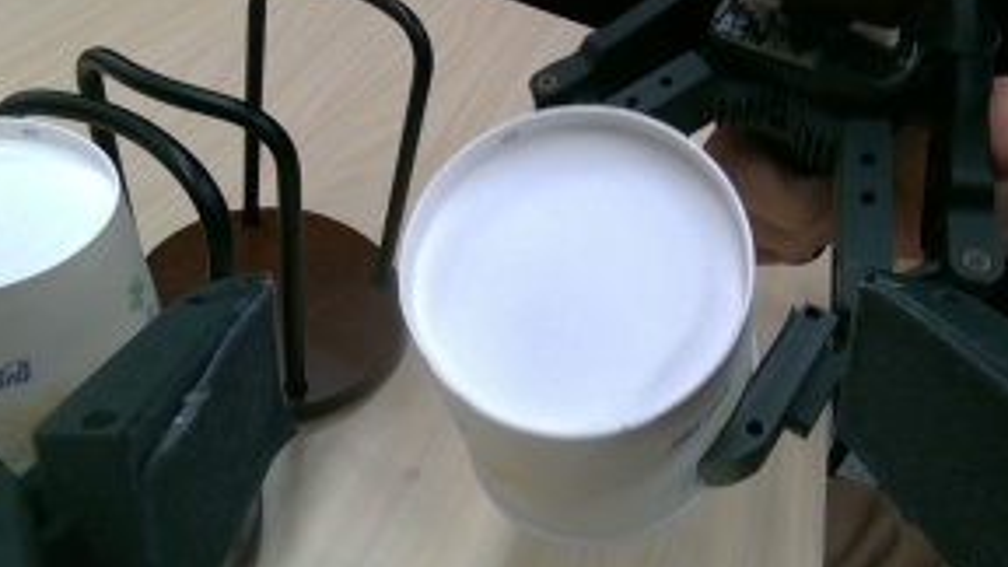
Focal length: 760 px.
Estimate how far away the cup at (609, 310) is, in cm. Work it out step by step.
Actual size ≈ 4.8 cm
Edge pixels: (446, 386), (752, 245)
Size in pixels = √((752 - 446)² + (386 - 245)²) = 337 px
Depth = focal length × actual size / size in pixels = 760 × 4.8 / 337 = 10.8 cm
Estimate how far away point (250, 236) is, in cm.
32.3
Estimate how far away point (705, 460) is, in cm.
14.4
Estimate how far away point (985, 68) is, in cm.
16.7
